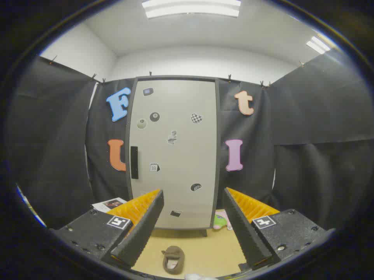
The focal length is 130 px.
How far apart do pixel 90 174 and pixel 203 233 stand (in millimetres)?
1128

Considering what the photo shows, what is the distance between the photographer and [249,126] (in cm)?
107.5

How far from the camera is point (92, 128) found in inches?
37.77

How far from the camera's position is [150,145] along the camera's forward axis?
0.50m

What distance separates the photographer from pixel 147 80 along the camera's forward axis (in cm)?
52.6

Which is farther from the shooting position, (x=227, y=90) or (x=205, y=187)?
(x=227, y=90)

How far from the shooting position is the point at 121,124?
3.391ft

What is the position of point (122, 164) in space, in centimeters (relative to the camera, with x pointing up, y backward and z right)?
(-23.5, -94.9, -54.6)

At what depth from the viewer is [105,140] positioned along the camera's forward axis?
989 millimetres

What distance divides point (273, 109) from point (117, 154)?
5.190ft

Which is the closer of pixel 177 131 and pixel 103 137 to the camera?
pixel 177 131

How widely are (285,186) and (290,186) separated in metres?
0.07

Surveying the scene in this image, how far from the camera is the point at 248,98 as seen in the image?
3.649 feet

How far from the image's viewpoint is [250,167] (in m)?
1.05

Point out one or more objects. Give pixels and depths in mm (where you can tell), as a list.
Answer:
- brown slipper (173,259)
- shoe cabinet (175,152): 506 mm

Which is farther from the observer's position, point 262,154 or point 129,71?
point 129,71

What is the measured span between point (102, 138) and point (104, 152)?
15.6 centimetres

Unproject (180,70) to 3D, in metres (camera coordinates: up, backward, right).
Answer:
(0.976, -1.299, -0.084)
